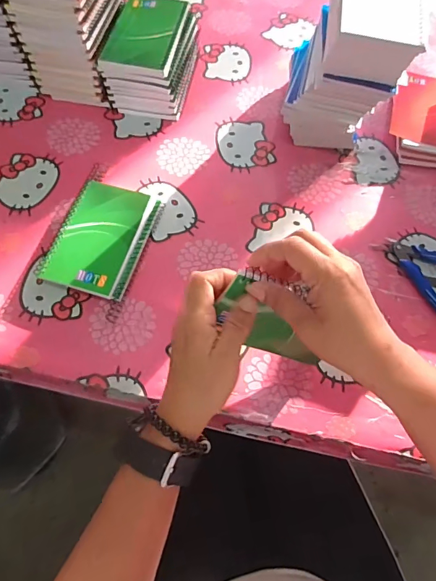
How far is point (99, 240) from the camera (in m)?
0.441
